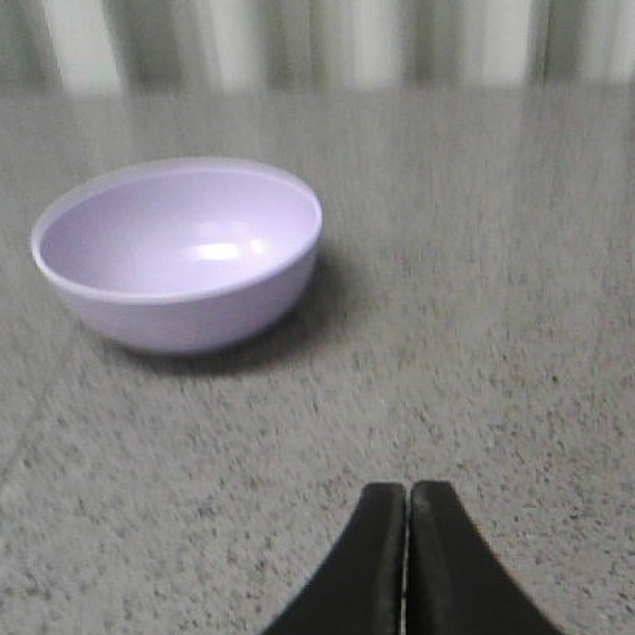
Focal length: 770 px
Input: how far do the fingers have to go forward to get to the bowl
Measure in cm. Tell me briefly.
Output: Estimated 30.2 centimetres.
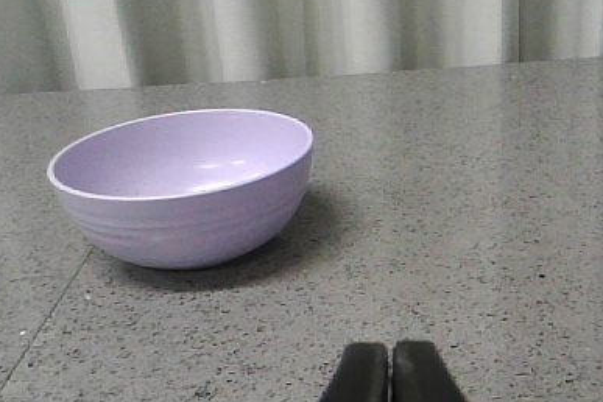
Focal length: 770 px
Input: how far do the fingers have to go forward to get to the bowl
Measure in cm. Tell me briefly.
Output: Estimated 22.5 centimetres.
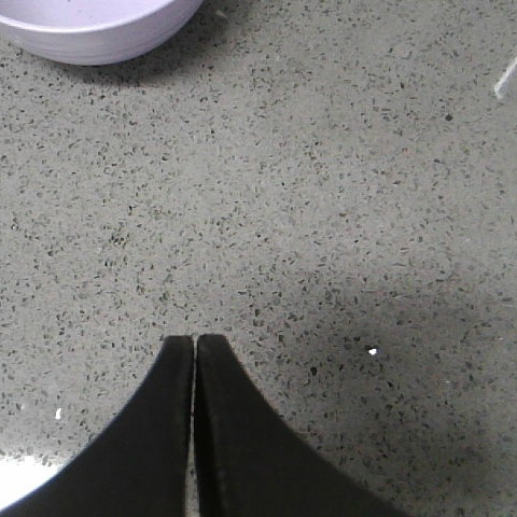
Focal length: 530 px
Input: how far do the fingers have to go forward to get to the bowl
Measure in cm. Tell me briefly.
Output: Estimated 12.9 centimetres.
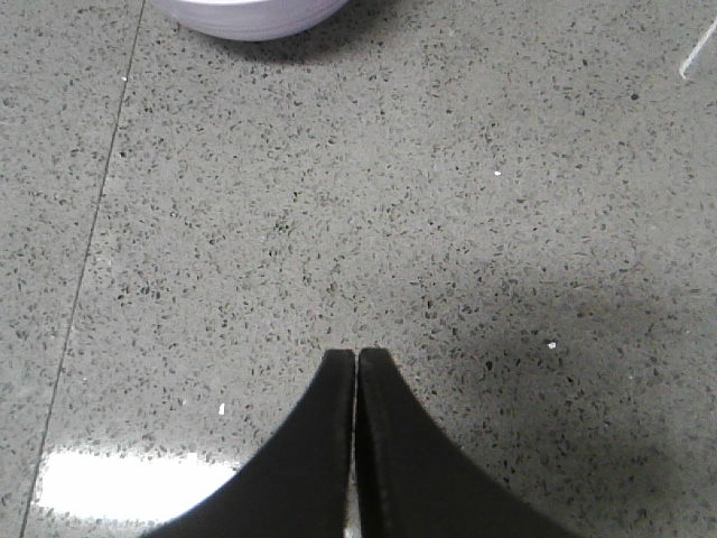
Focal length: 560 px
Input: how far do the fingers have to go forward to get to the bowl
Measure in cm. Tell me briefly.
Output: Estimated 13.9 centimetres.
